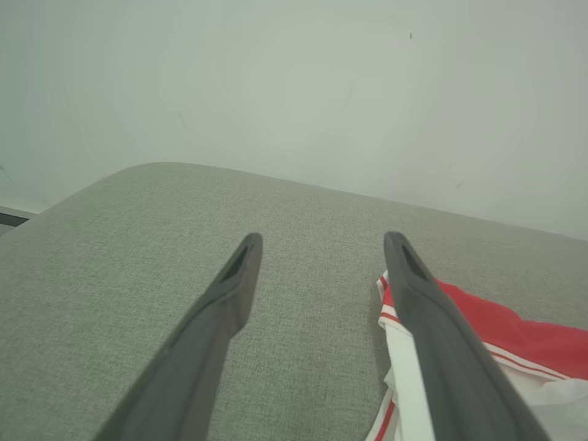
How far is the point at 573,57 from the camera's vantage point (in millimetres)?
468

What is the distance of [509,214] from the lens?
24.08 inches

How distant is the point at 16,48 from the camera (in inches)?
23.07

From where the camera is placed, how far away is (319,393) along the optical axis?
0.598 ft

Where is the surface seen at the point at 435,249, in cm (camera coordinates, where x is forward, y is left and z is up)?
(32.8, -16.4, -3.4)

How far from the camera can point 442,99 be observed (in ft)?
1.751

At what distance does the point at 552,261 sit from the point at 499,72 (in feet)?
1.171

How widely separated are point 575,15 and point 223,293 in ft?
2.336

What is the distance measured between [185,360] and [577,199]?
822mm

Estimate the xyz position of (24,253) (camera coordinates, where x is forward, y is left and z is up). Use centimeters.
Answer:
(27.3, 24.1, -2.9)

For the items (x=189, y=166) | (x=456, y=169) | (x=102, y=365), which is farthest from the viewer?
(x=456, y=169)

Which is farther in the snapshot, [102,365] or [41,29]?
[41,29]

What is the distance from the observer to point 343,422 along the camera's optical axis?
0.170m

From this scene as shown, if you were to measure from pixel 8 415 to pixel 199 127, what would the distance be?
0.546m

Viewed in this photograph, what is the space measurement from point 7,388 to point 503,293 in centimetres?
39.2

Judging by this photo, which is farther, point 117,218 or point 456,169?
point 456,169

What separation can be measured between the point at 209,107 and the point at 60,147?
1.178ft

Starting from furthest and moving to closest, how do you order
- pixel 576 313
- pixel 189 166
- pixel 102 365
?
pixel 189 166
pixel 576 313
pixel 102 365

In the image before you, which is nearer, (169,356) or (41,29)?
(169,356)

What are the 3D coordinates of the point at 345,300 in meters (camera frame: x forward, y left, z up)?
(0.245, -0.044, -0.068)

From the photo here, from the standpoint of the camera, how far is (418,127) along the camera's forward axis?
562 millimetres

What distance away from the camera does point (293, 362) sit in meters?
0.197

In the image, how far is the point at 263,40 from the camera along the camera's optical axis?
0.534 m
